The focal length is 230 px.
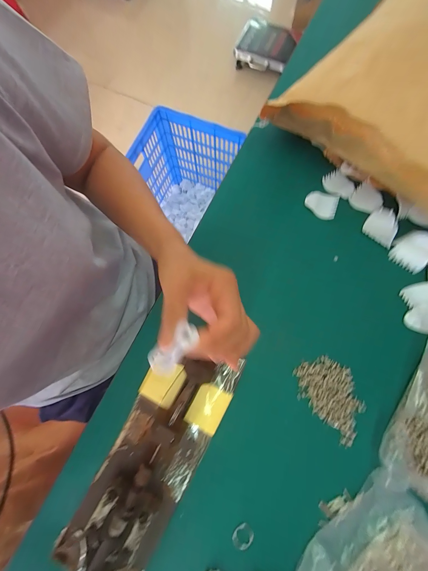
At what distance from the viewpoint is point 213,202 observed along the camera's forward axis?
0.362 m

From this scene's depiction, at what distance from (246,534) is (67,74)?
0.538 meters

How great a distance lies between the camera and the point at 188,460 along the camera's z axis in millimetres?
272

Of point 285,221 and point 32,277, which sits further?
point 285,221

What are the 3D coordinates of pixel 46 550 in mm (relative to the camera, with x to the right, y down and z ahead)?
(-184, 291, 254)

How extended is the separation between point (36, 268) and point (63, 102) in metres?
0.181

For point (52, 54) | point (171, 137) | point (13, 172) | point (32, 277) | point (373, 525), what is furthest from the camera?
point (171, 137)

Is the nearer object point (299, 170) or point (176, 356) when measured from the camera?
point (176, 356)

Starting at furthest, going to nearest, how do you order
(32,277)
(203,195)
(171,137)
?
(203,195)
(171,137)
(32,277)

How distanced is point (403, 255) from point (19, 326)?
18.12 inches

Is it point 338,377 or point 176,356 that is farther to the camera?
point 338,377

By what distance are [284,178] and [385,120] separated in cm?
13.5

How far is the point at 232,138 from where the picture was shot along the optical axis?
0.800m

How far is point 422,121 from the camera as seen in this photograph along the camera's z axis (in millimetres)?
287

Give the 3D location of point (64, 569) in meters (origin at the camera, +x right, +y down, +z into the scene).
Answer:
(-0.162, 0.308, 0.250)

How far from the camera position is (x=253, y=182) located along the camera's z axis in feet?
1.200

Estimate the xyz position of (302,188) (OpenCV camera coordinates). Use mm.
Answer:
(136, -150, 357)

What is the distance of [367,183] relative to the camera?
1.129ft

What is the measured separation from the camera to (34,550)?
25.1 cm

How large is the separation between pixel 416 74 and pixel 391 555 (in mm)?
552

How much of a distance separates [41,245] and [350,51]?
1.487 feet

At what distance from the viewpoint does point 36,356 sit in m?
0.228

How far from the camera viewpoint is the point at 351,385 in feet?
0.963
